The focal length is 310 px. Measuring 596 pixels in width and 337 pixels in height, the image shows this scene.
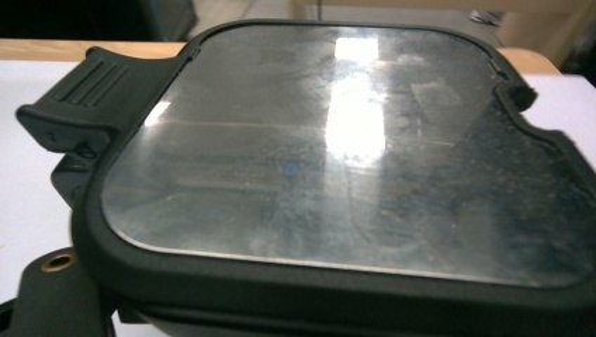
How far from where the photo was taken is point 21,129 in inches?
8.92

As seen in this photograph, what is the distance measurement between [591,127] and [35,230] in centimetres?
34.7

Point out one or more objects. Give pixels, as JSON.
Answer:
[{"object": "lid", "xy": [338, 141]}]

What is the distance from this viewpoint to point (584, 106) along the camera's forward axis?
0.220 m

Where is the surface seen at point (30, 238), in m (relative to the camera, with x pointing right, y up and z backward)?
(-0.143, -0.037, -0.162)

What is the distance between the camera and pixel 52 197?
0.180 m

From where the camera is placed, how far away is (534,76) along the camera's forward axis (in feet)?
0.819

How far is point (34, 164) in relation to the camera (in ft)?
0.655

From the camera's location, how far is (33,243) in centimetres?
15.9

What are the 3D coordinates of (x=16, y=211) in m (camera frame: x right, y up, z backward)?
(-0.162, -0.025, -0.174)

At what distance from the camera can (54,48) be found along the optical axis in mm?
341

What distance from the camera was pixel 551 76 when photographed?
0.813 ft
